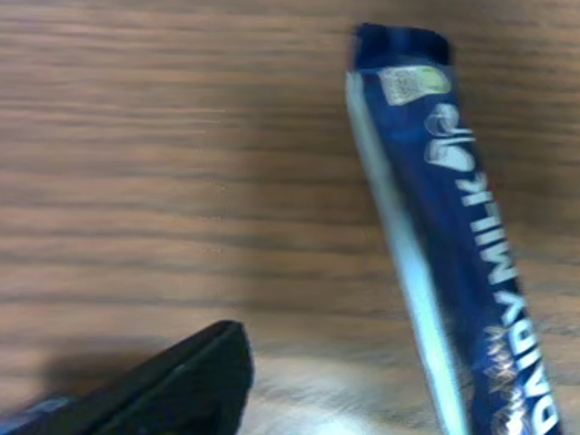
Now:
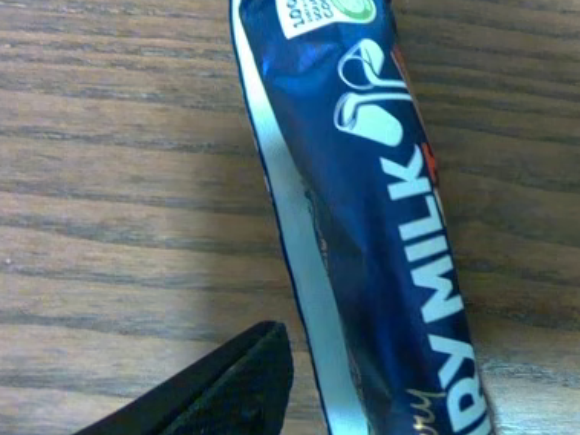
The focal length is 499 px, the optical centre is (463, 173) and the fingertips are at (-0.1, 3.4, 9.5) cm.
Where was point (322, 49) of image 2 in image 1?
[415, 112]
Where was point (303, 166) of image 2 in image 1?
[405, 186]
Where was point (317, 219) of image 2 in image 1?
[414, 221]
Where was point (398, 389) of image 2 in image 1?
[476, 329]
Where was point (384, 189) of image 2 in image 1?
[459, 199]
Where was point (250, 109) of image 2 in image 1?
[366, 152]
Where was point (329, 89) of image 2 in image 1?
[421, 137]
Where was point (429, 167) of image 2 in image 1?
[490, 184]
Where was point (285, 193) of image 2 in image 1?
[391, 204]
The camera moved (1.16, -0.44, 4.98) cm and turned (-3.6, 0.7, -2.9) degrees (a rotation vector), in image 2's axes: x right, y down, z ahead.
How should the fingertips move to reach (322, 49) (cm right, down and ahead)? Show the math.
In image 1: (415, 112)
Lens distortion: small
With the camera's turn undone = (415, 112) rotated by (3.6, -0.7, 2.9) degrees = (412, 77)
Disparity in x = 412 − 322 = 90 px
Pixels from centre = 412 − 463 = -51 px
Depth = (focal length × move right − pixels from centre × move ahead) / disparity = (499 × 1.16 − (-51) × 4.98) / 90 = (578.84 − (-253.98)) / 90 = 832.82 / 90 = 9.3 cm
Right of the camera = (x − centre x) × depth / focal length = (322 − 463) × 9.3 / 499 = -2.6 cm
Down from the camera = (y − centre y) × depth / focal length = (49 − 173) × 9.3 / 499 = -2.3 cm
Offset = (right, down, depth) − fingertips = (-2.6, -2.3, 9.3) − (-0.1, 3.4, 9.5) = (-2.5, -5.7, -0.2) cm
Between the fingers? no
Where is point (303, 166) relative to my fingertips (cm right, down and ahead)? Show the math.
In image 1: (405, 186)
Lens distortion: small
With the camera's turn undone = (405, 186) rotated by (3.6, -0.7, 2.9) degrees = (399, 152)
Disparity in x = 399 − 303 = 96 px
Pixels from centre = 399 − 463 = -64 px
Depth = (focal length × move right − pixels from centre × move ahead) / disparity = (499 × 1.16 − (-64) × 4.98) / 96 = (578.84 − (-318.72)) / 96 = 897.56 / 96 = 9.3 cm
Right of the camera = (x − centre x) × depth / focal length = (303 − 463) × 9.3 / 499 = -3.0 cm
Down from the camera = (y − centre y) × depth / focal length = (166 − 173) × 9.3 / 499 = -0.1 cm
Offset = (right, down, depth) − fingertips = (-3.0, -0.1, 9.3) − (-0.1, 3.4, 9.5) = (-2.9, -3.5, -0.2) cm
Between the fingers? no
